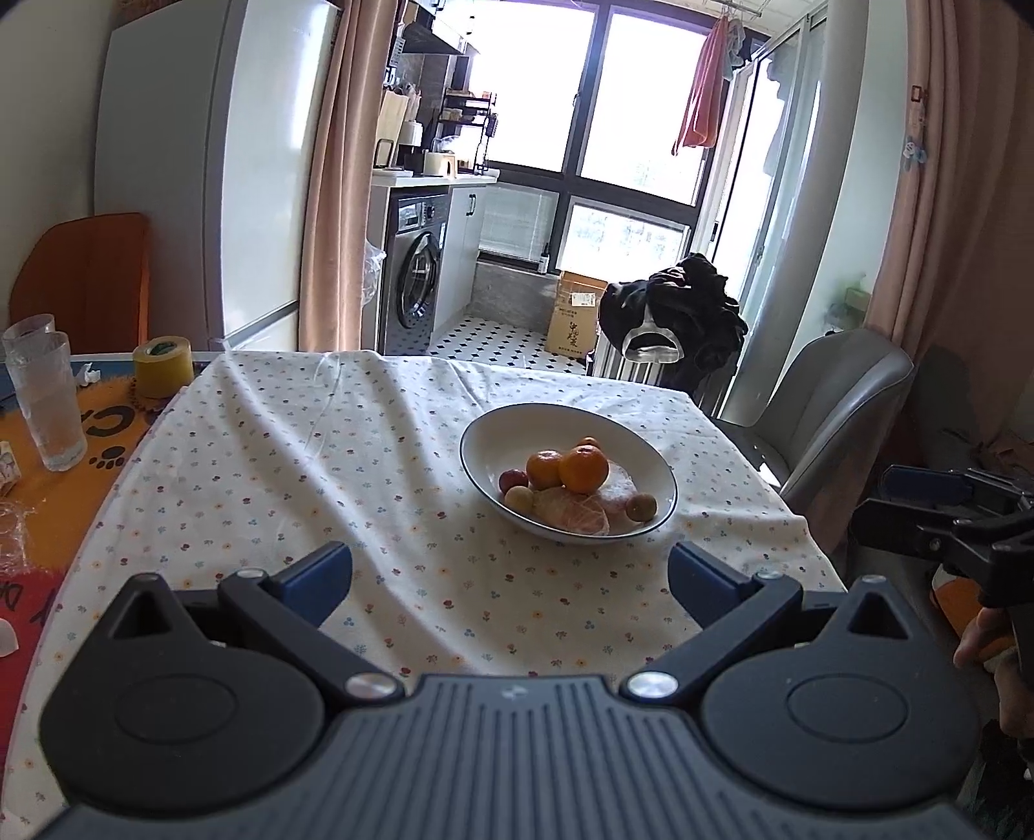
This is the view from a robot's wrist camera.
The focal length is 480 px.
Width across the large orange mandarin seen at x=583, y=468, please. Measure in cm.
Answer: 4.3
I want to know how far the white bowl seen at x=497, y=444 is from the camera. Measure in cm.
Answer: 47.4
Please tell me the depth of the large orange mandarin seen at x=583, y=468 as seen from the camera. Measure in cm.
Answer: 40.1
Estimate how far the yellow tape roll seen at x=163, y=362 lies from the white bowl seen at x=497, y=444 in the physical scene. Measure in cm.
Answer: 40.0
